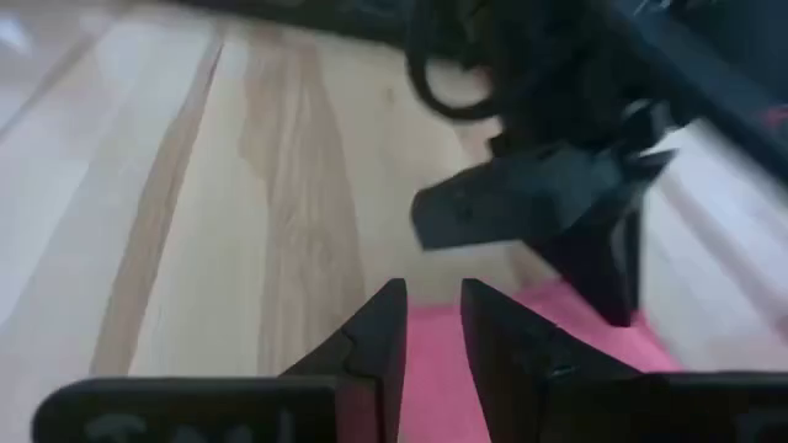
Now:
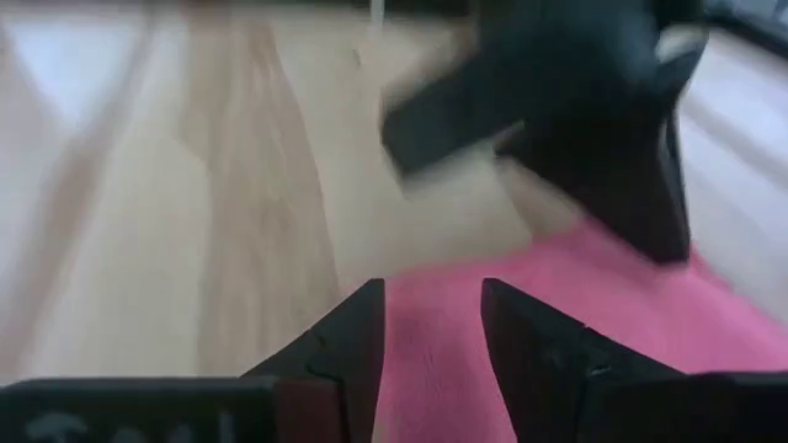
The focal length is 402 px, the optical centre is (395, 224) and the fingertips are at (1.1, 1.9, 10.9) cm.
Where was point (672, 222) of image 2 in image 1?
[620, 290]
